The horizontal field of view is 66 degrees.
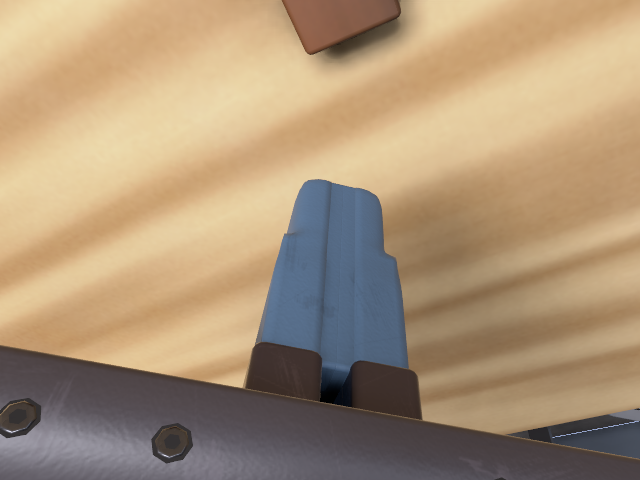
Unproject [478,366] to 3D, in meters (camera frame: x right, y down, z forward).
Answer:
(0.088, 0.070, 0.271)

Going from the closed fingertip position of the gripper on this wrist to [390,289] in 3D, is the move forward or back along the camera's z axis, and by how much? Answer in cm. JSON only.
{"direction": "back", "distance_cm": 3.6}

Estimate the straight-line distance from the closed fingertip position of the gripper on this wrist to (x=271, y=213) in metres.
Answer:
0.078

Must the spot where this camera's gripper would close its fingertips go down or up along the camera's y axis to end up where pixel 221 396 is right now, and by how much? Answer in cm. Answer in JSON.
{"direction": "down", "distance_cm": 2.1}

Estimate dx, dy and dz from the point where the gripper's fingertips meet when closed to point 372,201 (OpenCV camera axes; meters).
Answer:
(0.011, -0.009, -0.016)

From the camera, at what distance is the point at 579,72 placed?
0.158 m

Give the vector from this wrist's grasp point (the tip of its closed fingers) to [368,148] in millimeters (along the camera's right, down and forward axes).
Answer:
(17, -34, 51)

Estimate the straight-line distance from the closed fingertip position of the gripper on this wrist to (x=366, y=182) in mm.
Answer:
67

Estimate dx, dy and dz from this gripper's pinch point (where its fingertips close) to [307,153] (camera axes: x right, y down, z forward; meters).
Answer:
(-0.006, -0.033, 0.054)

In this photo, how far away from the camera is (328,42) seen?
0.143 metres

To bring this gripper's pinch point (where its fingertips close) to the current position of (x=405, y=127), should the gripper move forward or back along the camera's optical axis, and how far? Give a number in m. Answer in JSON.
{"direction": "forward", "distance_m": 0.044}

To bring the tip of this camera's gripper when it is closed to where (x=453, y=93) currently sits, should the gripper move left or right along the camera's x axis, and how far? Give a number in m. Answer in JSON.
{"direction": "right", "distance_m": 0.044}

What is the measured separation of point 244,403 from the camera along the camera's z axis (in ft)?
0.211

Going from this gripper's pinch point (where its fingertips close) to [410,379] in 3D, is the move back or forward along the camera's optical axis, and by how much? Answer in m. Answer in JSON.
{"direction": "back", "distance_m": 0.052}

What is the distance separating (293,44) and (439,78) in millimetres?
50

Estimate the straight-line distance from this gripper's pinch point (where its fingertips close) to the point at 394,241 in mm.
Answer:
87

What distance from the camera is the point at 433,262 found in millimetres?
220

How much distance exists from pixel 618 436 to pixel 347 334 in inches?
92.93

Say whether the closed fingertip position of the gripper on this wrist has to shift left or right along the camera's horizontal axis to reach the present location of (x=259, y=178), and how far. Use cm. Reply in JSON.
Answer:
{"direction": "left", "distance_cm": 2.5}

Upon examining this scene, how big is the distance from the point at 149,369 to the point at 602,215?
25.3 cm
